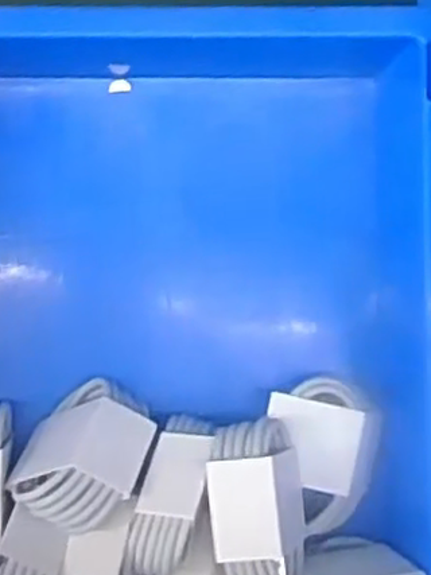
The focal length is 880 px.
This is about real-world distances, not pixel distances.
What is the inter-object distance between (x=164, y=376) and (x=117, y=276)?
0.158 feet

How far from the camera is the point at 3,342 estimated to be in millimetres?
366

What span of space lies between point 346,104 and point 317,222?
53 millimetres

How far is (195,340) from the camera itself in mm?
391

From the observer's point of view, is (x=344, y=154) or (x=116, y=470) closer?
(x=116, y=470)

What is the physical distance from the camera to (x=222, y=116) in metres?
0.387

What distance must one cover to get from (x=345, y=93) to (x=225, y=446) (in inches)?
6.33

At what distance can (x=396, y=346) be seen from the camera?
387mm

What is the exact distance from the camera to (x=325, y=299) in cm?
39.1

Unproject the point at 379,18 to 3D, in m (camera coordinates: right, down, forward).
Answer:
(0.062, -0.103, 0.342)

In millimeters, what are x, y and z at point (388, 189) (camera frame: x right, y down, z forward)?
(73, -43, 387)

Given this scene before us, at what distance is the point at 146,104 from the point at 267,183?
0.064m

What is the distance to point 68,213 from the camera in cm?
37.5

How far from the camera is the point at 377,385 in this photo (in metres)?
0.386

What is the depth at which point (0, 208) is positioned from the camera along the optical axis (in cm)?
36.5

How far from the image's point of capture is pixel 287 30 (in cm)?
33.8

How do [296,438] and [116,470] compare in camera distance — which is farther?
[296,438]

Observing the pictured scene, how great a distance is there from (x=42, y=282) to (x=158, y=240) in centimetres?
5.4

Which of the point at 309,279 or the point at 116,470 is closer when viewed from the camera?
the point at 116,470

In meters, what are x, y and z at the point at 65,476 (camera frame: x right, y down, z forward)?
(-0.055, 0.069, 0.323)
